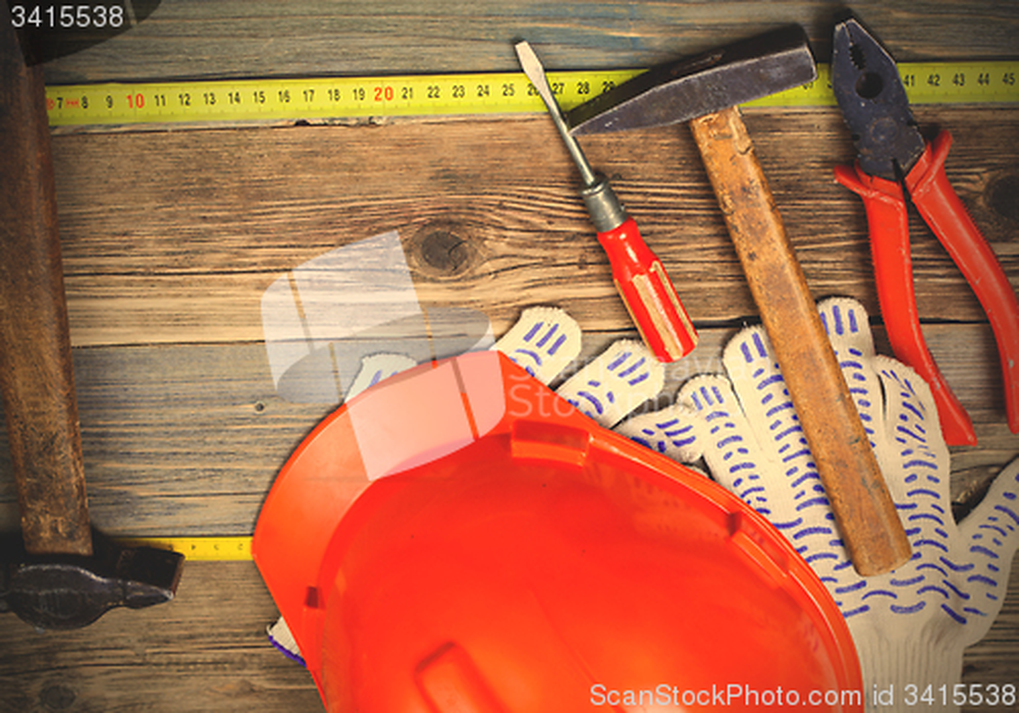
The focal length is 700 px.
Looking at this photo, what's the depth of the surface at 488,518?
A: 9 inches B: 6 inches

A

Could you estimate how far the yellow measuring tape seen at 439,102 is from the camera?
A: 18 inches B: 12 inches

B

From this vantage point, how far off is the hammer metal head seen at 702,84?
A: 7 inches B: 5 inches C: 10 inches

C

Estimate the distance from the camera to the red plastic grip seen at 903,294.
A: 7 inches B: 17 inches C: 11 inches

C

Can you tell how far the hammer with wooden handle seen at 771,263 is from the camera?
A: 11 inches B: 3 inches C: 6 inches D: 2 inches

A

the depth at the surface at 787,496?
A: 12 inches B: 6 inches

A

